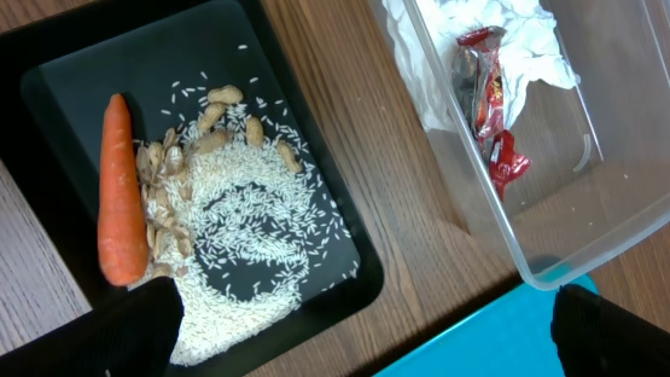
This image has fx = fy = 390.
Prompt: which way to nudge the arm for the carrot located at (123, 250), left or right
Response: That's left.

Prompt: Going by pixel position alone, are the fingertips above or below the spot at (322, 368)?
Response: The fingertips appear above the spot at (322, 368) in the photo.

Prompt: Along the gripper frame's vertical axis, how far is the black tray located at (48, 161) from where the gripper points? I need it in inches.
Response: You'd move 1.9 inches down.

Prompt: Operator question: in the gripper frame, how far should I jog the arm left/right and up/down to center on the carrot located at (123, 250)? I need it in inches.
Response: Move 6.6 inches left and 4.0 inches down.

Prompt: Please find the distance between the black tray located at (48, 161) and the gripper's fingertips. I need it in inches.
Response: approx 11.4 inches

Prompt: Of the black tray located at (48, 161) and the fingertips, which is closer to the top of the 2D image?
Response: The black tray located at (48, 161) is closer to the top edge than the fingertips.

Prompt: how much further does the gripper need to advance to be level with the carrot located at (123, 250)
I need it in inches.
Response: Roughly 5.6 inches ahead of the tips.

